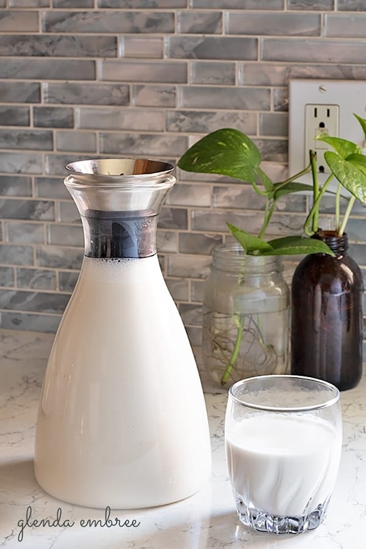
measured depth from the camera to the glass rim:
97.0 centimetres.
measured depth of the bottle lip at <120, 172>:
105.4 centimetres.
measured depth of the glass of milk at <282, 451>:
97.2 centimetres.
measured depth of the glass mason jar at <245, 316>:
125.7 centimetres.
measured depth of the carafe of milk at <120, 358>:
100.0 centimetres.
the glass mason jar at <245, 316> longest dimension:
12.4 centimetres.
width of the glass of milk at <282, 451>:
8.3 centimetres.
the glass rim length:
8.2 centimetres.
